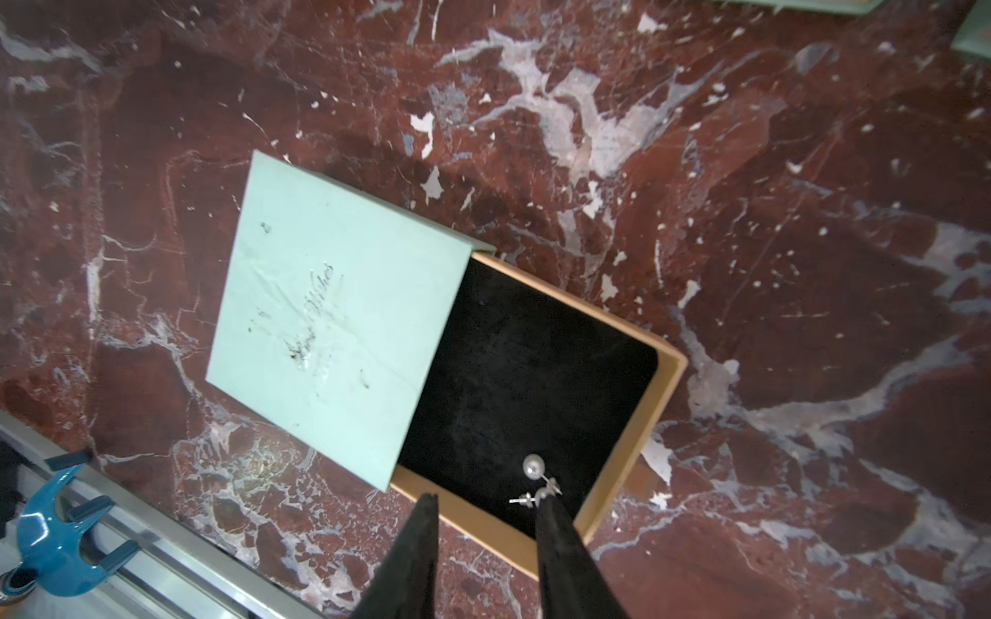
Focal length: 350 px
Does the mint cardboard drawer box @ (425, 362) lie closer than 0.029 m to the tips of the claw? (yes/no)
No.
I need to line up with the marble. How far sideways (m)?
0.085 m to the right.
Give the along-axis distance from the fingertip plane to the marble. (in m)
About 0.068 m.
